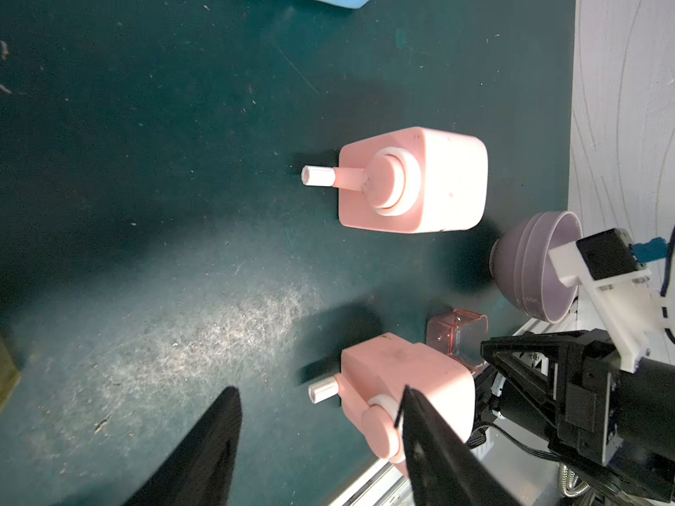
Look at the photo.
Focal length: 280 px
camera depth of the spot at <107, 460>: 14cm.
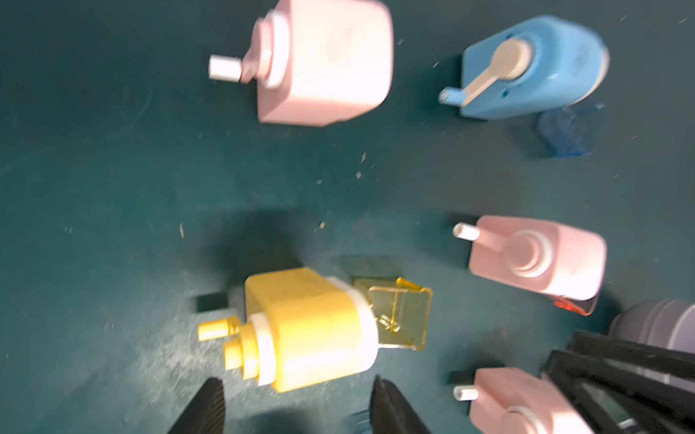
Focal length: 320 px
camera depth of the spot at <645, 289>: 50cm.
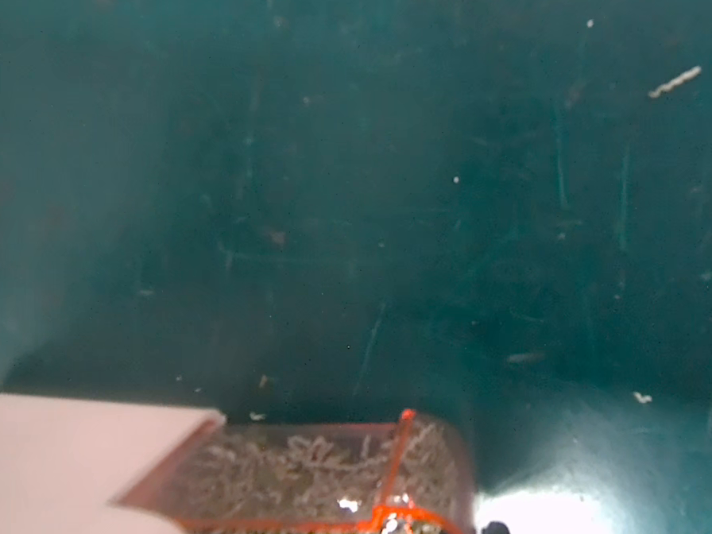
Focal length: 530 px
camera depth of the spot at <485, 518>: 10cm.
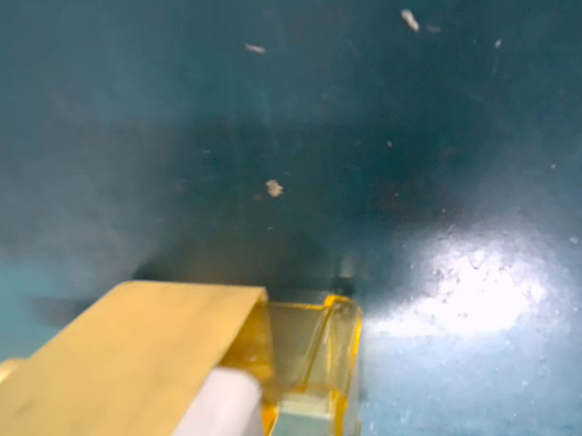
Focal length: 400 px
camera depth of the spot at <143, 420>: 7cm.
